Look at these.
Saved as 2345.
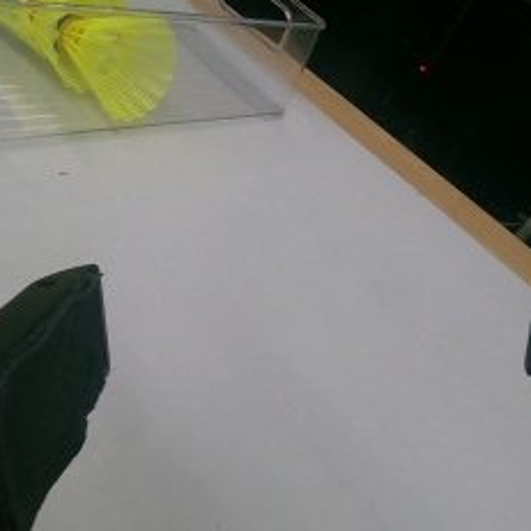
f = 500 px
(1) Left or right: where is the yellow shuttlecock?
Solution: left
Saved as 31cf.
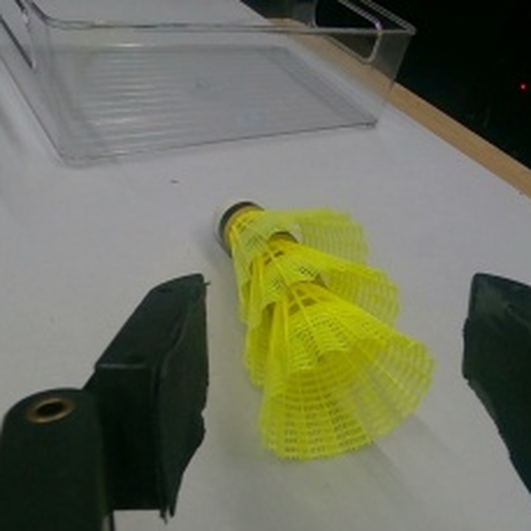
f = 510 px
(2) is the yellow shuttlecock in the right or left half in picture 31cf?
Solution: right
